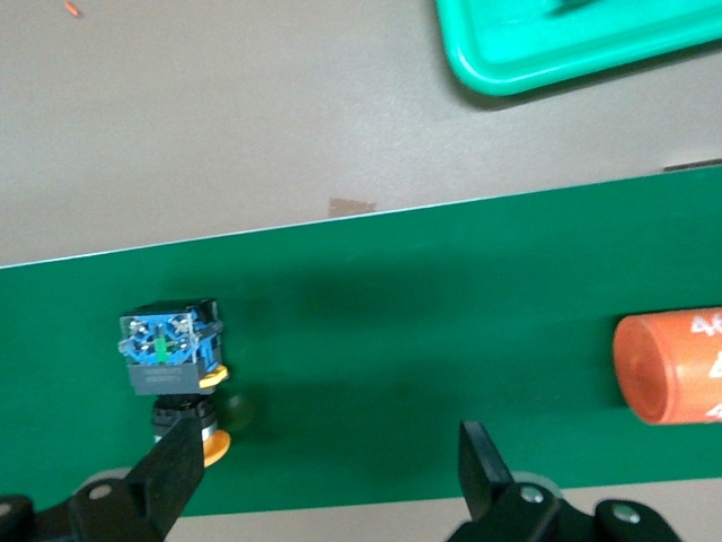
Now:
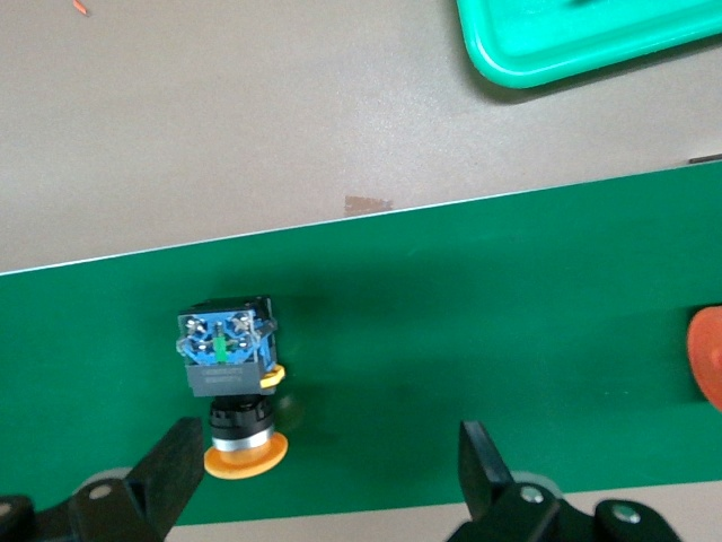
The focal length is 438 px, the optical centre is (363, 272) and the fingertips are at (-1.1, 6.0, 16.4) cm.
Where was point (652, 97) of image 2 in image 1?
[630, 106]
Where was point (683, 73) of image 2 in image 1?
[659, 83]
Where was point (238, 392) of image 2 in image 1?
[178, 391]
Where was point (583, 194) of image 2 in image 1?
[562, 199]
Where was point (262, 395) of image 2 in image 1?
[202, 395]
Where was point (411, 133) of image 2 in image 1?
[394, 138]
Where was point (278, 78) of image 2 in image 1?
[264, 81]
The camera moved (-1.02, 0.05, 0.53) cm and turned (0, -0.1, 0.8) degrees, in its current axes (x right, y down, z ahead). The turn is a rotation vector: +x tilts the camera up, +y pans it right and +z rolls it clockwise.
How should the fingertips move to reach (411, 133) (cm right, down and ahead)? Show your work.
Same point in image 1: (394, 138)
Lens distortion: small
With the camera's turn undone = (394, 138) rotated by (0, 0.1, -0.8) degrees = (393, 138)
Disparity in x = 393 - 411 = -18 px
Pixels from centre = 393 - 363 = 30 px
Depth = (focal length · move right - pixels from centre · move ahead) / disparity = (438 · (-1.02) - 30 · 0.53) / (-18) = (-446.76 - 15.9) / (-18) = -462.66 / (-18) = 25.7 cm
Right of the camera = (x - centre x) · depth / focal length = (411 - 363) · 25.7 / 438 = 2.8 cm
Down from the camera = (y - centre y) · depth / focal length = (133 - 272) · 25.7 / 438 = -8.2 cm
From the fingertips = (right, down, depth) - fingertips = (2.8, -8.2, 25.7) - (-1.1, 6.0, 16.4) = (3.9, -14.2, 9.3) cm
Would closing now pinch that exact spot? no
